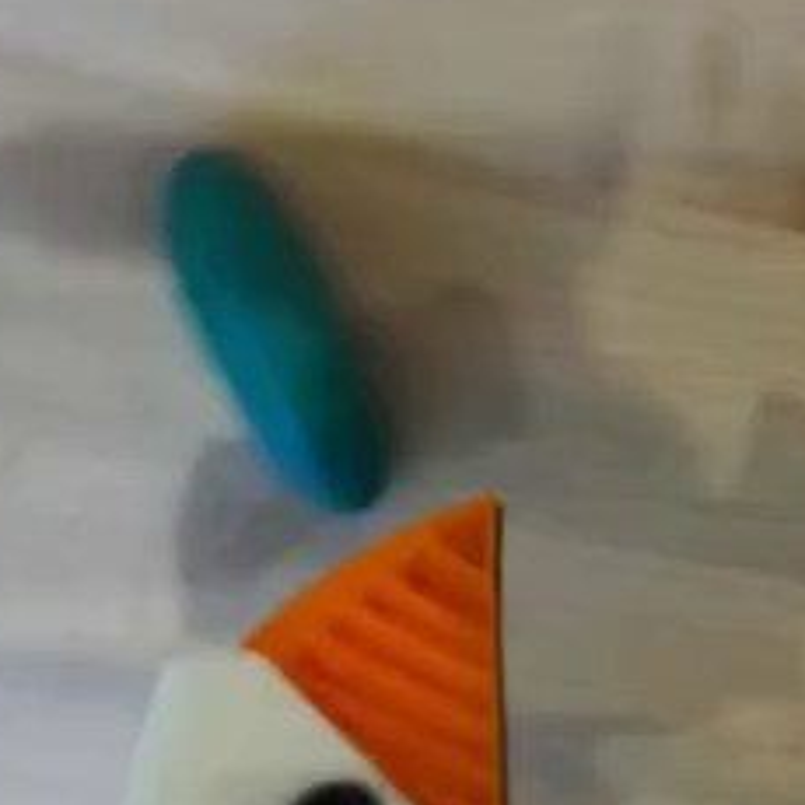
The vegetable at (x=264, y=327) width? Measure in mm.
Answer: 32mm
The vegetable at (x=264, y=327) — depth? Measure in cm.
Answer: 27.9cm
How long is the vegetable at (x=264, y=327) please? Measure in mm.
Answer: 88mm
